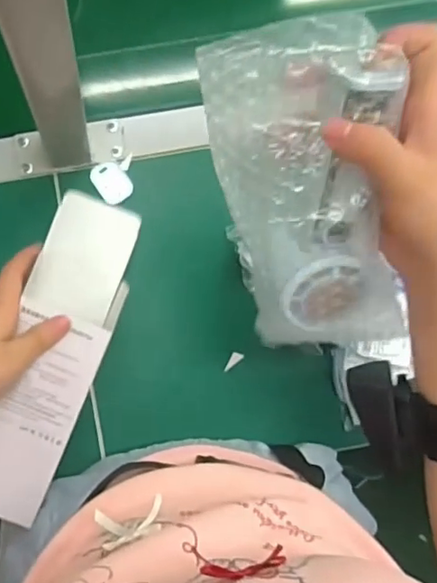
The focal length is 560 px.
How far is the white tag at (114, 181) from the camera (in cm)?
52.6
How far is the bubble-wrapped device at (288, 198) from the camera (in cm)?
32.3
